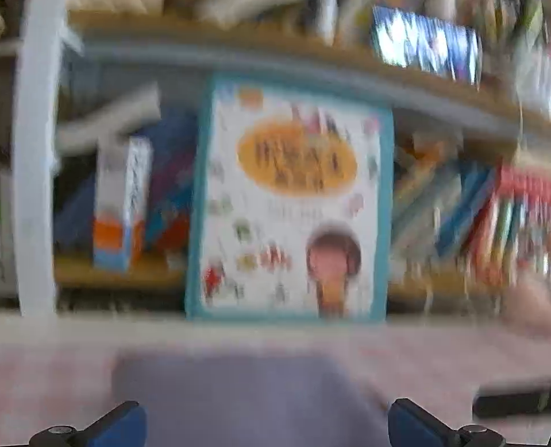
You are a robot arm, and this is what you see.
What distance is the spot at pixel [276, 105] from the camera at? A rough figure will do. 20 inches.
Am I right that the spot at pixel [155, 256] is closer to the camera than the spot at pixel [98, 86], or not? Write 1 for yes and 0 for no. 1
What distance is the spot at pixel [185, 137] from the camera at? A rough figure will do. 20 inches.
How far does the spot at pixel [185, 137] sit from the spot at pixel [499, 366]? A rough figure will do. 18 inches.
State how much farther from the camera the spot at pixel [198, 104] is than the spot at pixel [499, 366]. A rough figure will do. 3 inches.
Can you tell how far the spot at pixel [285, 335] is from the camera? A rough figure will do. 18 inches.
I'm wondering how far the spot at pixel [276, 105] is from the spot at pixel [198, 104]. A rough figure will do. 4 inches.
